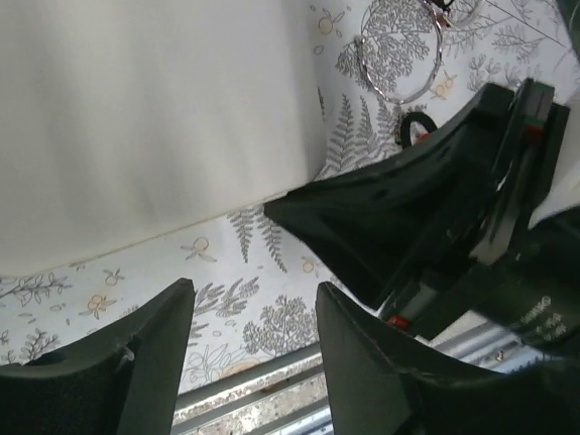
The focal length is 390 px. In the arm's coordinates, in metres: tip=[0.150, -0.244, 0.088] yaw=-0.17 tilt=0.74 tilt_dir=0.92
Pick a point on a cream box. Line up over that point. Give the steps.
Cream box: pixel (116, 124)
Going straight down, the gripper lands at: (195, 241)
Offset right in the picture ≈ -0.042 m
Offset up in the picture ≈ 0.061 m
Picture right, in the arm's axes = (cos(yaw), sin(yaw)) = (cos(-0.17), sin(-0.17)) = (0.986, -0.169)
Picture up, in the arm's axes = (-sin(yaw), cos(yaw)) = (0.169, 0.986)
Move = offset right × picture right + offset up × picture up = -0.042 × (0.986, -0.169) + 0.061 × (0.169, 0.986) = (-0.031, 0.067) m
Goal = tip + move = (0.150, -0.244) + (-0.031, 0.067) = (0.119, -0.177) m
Distance to move = √((-0.031)² + 0.067²) = 0.074 m
Lined up to begin with (within 0.02 m)? 0.074 ≥ 0.02, so no
